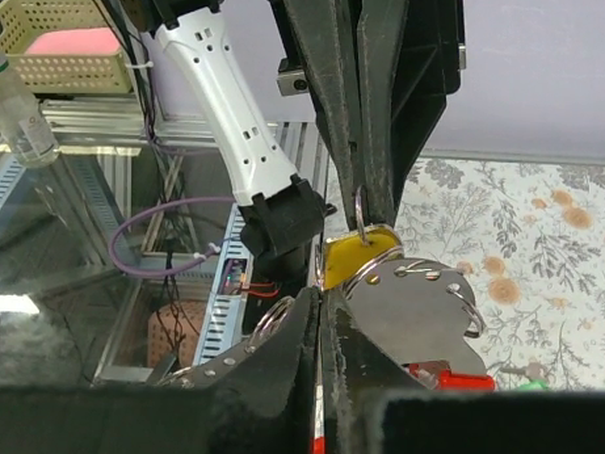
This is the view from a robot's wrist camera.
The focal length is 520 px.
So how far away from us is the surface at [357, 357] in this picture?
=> 0.093 m
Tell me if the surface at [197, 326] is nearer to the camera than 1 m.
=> yes
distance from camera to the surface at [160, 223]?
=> 0.738 m
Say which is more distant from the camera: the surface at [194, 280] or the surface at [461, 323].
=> the surface at [194, 280]
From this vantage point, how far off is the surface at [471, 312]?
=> 0.153 m
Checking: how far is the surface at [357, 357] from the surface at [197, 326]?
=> 0.555 m
